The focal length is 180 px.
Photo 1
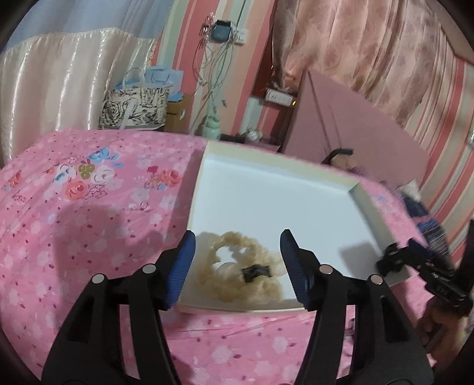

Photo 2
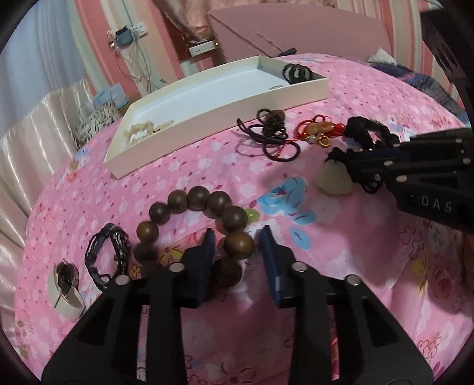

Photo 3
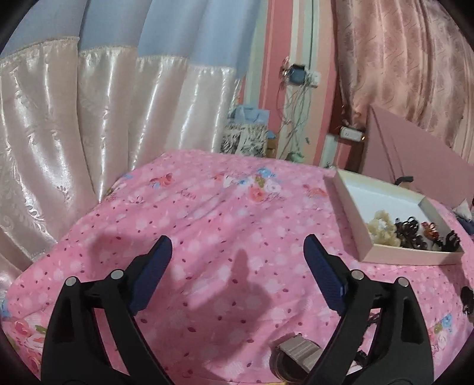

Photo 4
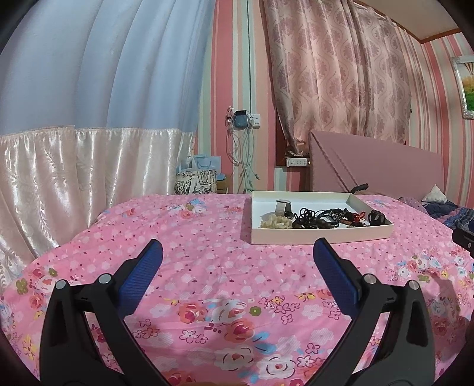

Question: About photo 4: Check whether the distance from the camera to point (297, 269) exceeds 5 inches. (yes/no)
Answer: Yes

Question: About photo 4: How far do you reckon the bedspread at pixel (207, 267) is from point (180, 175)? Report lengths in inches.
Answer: Around 24.9 inches.

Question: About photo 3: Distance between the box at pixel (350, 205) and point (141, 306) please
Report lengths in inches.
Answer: Around 11.9 inches, point to point.

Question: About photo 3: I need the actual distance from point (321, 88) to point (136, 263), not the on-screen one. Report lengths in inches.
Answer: That's roughly 44.3 inches.

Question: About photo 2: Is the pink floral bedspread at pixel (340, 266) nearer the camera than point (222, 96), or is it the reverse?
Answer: The pink floral bedspread at pixel (340, 266) is closest.

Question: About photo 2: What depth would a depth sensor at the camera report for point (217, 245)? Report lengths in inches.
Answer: Depth: 4.7 inches.

